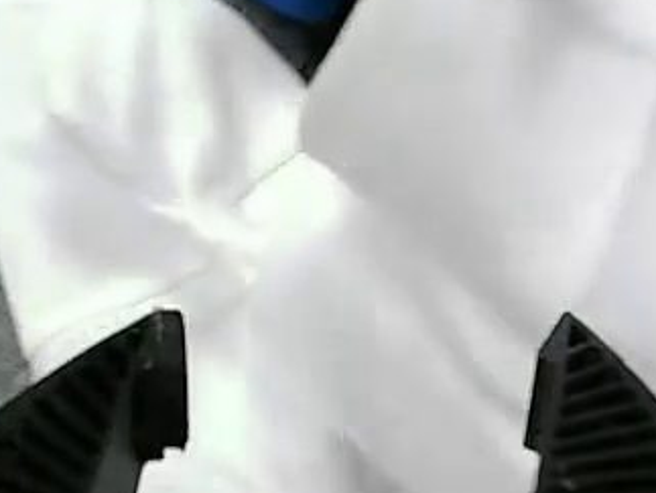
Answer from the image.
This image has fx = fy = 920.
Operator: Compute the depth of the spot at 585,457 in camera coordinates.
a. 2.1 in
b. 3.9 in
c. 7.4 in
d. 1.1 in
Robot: b
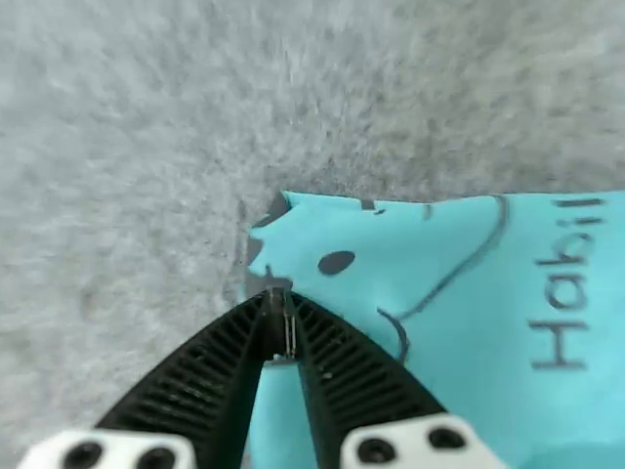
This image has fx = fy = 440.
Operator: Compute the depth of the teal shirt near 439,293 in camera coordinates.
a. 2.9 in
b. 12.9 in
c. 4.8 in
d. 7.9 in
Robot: c
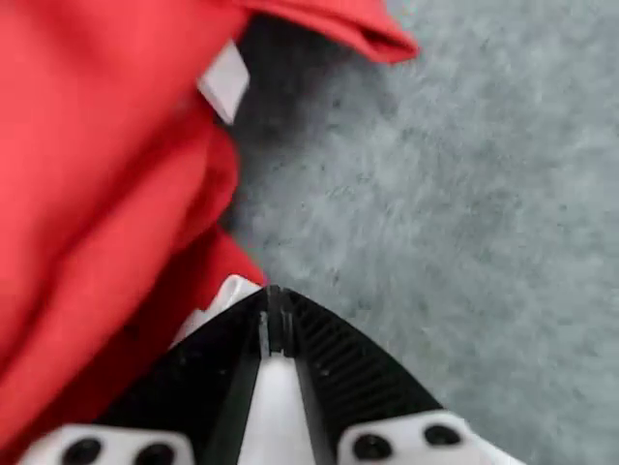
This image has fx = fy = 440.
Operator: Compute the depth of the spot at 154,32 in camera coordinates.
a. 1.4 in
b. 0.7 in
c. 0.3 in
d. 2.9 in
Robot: d
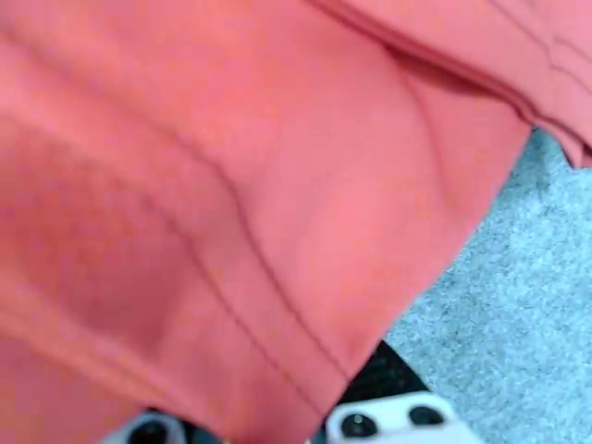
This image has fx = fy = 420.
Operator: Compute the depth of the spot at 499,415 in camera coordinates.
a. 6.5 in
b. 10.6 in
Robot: a
